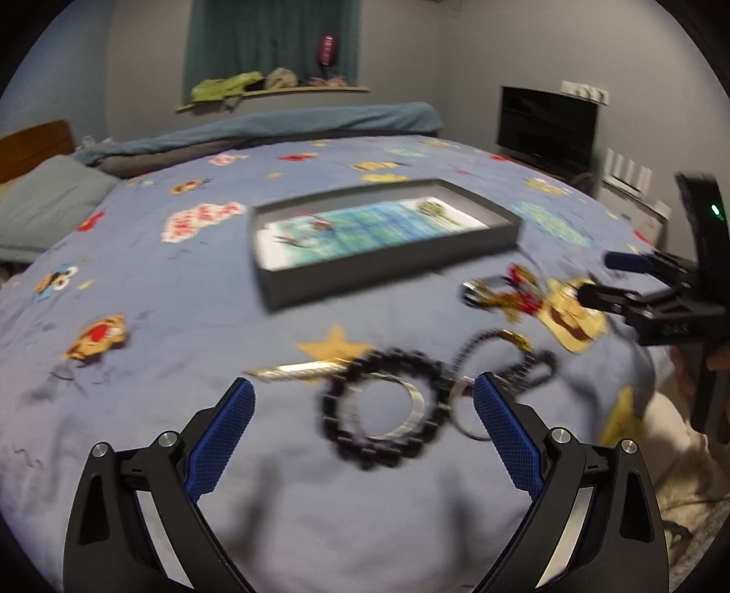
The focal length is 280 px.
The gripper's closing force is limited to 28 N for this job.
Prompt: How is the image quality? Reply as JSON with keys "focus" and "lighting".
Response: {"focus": "somewhat blurry", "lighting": "dim indoor"}

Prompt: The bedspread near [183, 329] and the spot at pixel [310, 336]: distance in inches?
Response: Roughly 4.6in

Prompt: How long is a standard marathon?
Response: A standard marathon is about 42.2 kilometres long.

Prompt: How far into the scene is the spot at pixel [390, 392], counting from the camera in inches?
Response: Roughly 7.0in

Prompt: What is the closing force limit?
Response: The closing force is limited to 28 N.

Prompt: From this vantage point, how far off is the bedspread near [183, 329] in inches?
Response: Roughly 8.0in

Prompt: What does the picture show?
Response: A gripper is held over a bed with a blue cartoon-patterned cover, on which lie bracelets, a gold-coloured pen-like item and an open grey box, with another gripper at the right.

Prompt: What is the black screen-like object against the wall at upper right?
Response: It looks like a flat-screen TV or monitor.

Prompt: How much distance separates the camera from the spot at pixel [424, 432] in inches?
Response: Roughly 6.2in

